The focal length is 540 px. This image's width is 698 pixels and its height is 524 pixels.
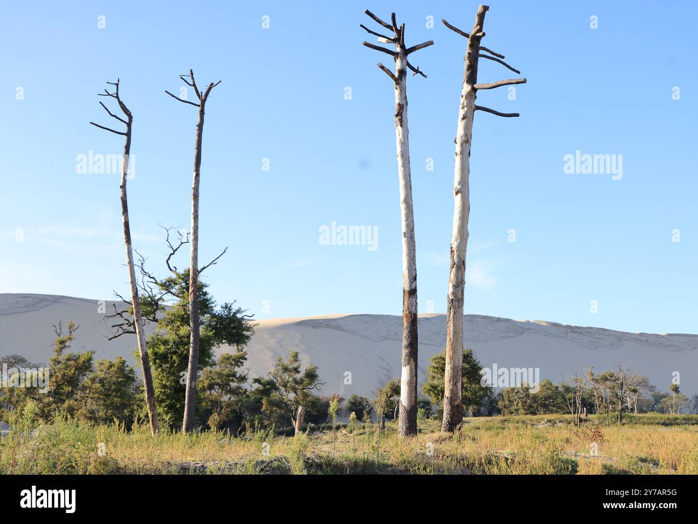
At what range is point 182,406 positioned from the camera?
76.3ft

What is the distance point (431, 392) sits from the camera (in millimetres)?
37474

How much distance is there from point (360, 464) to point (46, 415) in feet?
84.0

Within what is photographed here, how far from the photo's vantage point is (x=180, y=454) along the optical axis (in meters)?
8.64

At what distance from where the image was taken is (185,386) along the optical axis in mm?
23446

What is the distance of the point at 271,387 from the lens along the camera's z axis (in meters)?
39.3

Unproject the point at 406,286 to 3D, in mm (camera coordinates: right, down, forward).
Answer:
(1380, 589, 12861)

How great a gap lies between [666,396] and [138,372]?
217 ft

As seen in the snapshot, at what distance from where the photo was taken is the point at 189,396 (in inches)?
681

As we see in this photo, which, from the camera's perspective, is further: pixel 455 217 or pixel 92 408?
pixel 92 408

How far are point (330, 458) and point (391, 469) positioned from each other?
3.10 feet

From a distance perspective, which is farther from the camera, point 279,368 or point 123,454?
point 279,368

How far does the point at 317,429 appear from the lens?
37373 millimetres

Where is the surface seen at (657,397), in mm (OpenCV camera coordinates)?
(40272, 17622, 70165)

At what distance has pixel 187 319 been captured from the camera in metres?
24.2

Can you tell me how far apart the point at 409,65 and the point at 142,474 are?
39.9 ft

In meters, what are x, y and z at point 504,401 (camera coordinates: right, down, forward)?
(14.61, 13.04, 50.48)

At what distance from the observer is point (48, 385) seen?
98.4 ft

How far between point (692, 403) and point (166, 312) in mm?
78704

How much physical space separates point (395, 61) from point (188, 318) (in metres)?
15.3
